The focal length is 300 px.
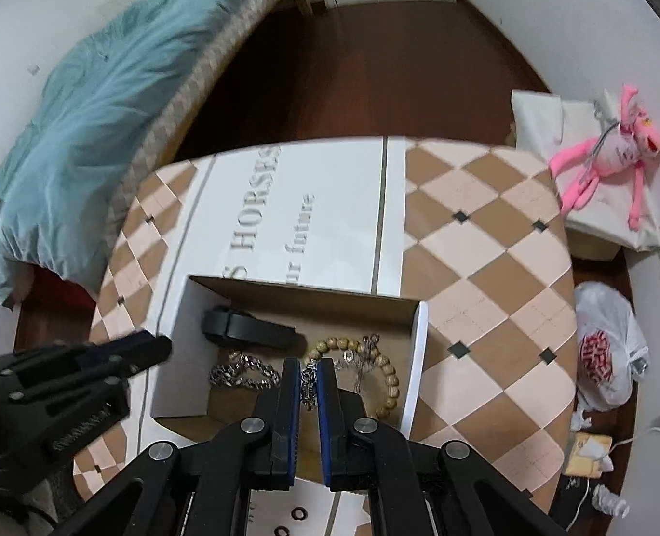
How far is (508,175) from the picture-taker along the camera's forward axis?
10.32 inches

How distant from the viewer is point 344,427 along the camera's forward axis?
75 millimetres

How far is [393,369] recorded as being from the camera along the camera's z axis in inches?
8.50

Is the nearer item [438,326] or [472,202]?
[438,326]

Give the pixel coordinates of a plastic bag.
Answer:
[609, 349]

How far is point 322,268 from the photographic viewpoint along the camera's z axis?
0.885 ft

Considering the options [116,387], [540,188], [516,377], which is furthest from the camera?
[540,188]

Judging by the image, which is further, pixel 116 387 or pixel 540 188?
pixel 540 188

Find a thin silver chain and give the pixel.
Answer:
[308, 390]

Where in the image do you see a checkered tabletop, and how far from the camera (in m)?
(478, 234), 0.247 m

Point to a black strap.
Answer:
(252,330)

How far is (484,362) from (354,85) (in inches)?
46.37

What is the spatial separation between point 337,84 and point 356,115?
0.247 m

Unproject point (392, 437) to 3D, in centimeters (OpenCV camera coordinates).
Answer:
(1.7, 4.4, 6.7)

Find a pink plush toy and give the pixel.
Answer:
(609, 166)

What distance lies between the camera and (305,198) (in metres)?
0.304

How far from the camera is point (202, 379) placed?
0.772 feet

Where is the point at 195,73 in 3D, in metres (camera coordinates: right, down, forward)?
(-0.315, -0.490, 0.565)

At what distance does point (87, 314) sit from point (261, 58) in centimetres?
159.3

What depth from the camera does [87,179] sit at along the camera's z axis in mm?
343

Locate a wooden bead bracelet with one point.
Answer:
[389, 378]

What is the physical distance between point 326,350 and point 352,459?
0.558 ft

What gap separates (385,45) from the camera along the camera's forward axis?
115.4 centimetres
